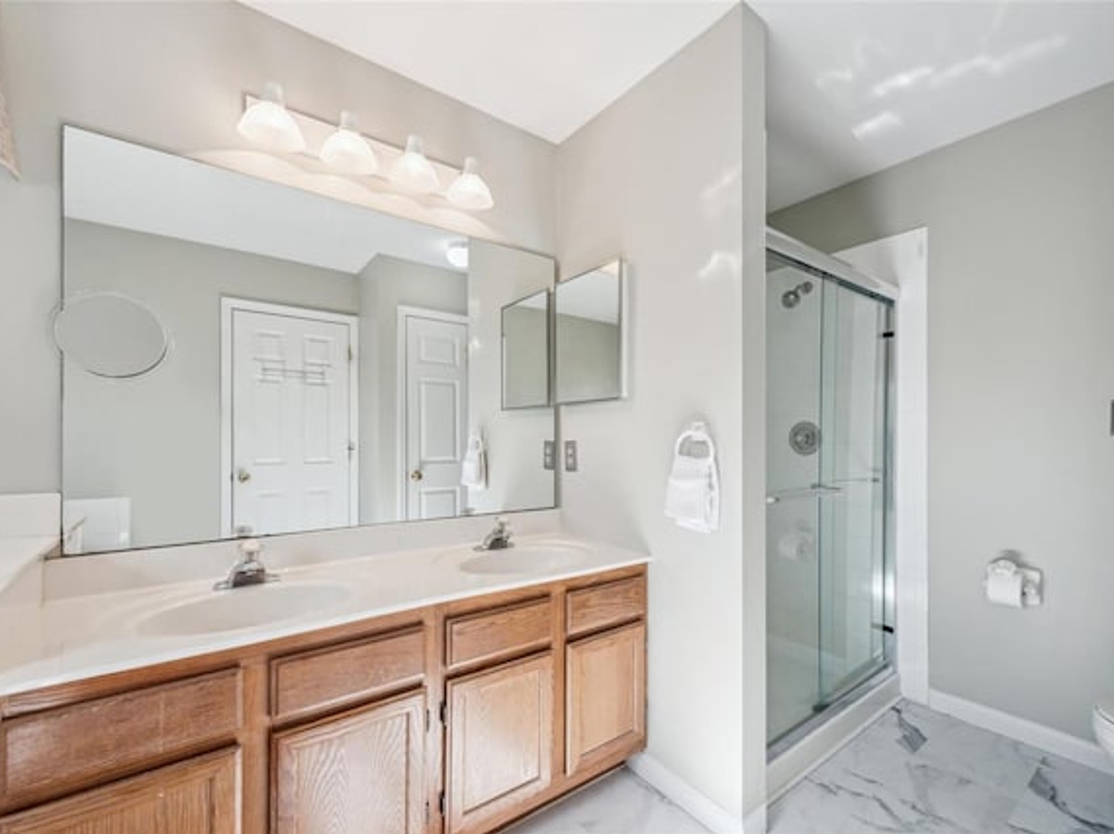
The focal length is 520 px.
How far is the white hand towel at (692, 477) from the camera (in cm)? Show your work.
Opposite edges: (694, 422), (694, 531)
Actual span ~ 34.7 cm
Span in the image = 531 - 422 = 109 px
Depth = focal length * actual span / span in the image = 520 * 34.7 / 109 = 165.5 cm
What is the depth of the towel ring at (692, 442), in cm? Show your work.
Opposite edges: (674, 444), (715, 444)
Actual span ~ 12.9 cm
Span in the image = 715 - 674 = 41 px
Depth = focal length * actual span / span in the image = 520 * 12.9 / 41 = 163.6 cm
